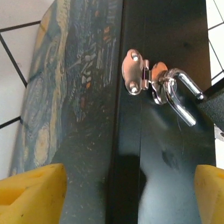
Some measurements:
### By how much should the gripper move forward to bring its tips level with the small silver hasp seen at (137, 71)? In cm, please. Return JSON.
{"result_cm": 2.7}

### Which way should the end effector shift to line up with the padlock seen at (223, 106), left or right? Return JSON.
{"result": "right"}

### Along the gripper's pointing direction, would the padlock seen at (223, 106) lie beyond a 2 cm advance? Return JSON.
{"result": true}

